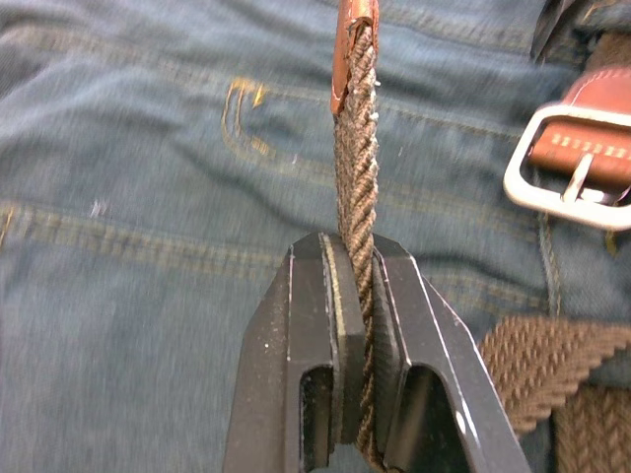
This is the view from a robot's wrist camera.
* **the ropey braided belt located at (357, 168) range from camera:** 8 centimetres
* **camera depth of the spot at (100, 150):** 17 centimetres
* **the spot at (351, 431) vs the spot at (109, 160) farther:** the spot at (109, 160)
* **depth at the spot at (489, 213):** 14 centimetres
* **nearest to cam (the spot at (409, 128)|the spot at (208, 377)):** the spot at (208, 377)
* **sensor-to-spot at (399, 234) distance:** 14 centimetres
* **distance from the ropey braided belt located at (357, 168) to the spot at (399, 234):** 7 centimetres
